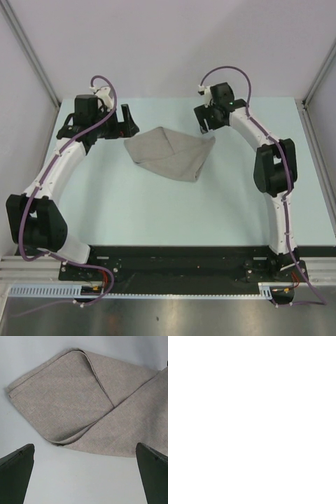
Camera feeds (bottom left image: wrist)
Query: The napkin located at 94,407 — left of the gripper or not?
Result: no
